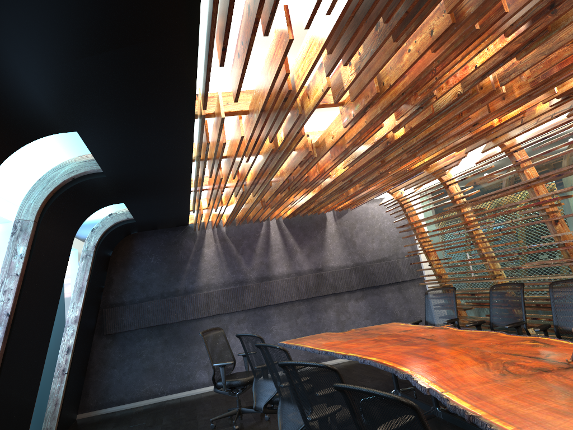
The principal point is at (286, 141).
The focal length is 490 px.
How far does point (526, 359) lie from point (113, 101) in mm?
3689

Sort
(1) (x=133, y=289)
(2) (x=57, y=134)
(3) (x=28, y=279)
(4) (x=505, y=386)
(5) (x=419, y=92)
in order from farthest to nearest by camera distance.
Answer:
(1) (x=133, y=289) > (2) (x=57, y=134) > (3) (x=28, y=279) > (5) (x=419, y=92) > (4) (x=505, y=386)

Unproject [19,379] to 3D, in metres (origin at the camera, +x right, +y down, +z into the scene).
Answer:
(-2.69, 2.39, 4.93)

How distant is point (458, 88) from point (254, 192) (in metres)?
3.53

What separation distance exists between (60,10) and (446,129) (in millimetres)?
3859

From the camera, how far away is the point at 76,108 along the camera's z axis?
328 cm

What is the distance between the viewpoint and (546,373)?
3399 millimetres

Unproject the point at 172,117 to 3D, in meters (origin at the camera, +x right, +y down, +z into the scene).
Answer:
(-0.87, -0.18, 3.74)

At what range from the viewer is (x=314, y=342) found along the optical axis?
6.91m

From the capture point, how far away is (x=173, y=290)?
9.41 m

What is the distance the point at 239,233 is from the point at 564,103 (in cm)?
679

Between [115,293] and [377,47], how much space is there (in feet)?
26.6

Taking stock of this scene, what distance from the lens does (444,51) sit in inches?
120

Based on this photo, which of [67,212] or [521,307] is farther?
[521,307]

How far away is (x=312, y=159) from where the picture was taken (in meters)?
5.36

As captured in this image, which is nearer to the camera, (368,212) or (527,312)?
(527,312)

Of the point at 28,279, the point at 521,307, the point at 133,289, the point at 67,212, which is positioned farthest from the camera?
the point at 133,289

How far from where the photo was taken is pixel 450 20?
2.69 metres

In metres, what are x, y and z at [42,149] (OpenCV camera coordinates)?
(-2.75, 0.09, 5.53)

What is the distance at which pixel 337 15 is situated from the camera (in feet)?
7.97

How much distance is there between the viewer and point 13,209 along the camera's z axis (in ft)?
25.7

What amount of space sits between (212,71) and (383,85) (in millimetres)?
1544

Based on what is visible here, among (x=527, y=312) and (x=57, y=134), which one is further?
(x=527, y=312)
